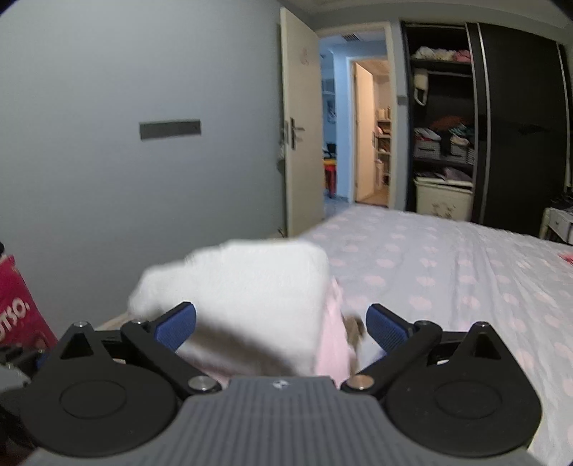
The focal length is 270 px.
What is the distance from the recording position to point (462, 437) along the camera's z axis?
0.117ft

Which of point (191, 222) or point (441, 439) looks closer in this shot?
point (441, 439)

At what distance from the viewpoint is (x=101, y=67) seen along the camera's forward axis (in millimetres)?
870

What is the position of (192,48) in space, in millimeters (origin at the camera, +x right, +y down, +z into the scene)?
(-571, -1181, 1258)

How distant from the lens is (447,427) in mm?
39

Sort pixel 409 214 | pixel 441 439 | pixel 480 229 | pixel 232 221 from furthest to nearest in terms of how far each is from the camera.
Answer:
pixel 232 221
pixel 409 214
pixel 480 229
pixel 441 439

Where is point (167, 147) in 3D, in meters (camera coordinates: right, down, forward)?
(-0.664, -0.529, 1.341)

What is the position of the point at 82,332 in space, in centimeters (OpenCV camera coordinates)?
(-6.9, 3.1, 6.8)

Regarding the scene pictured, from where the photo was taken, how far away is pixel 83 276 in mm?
1054

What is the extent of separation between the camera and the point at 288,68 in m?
1.86

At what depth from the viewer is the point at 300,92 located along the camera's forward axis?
2067 mm

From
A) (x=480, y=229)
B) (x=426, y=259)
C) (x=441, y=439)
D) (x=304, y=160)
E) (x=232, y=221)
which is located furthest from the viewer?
(x=304, y=160)

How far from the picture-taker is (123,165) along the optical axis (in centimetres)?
115.1

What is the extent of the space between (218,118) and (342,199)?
266.7cm

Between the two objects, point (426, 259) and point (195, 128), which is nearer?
point (426, 259)

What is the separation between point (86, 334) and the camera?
0.219 feet

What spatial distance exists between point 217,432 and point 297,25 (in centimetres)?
268.0

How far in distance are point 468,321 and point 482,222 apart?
194.2cm

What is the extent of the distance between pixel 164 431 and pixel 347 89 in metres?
3.96

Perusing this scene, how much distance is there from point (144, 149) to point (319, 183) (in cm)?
180.4

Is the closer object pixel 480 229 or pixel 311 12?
pixel 480 229

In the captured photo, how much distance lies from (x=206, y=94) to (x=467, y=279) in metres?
1.68

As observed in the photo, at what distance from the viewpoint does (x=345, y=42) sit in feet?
9.63
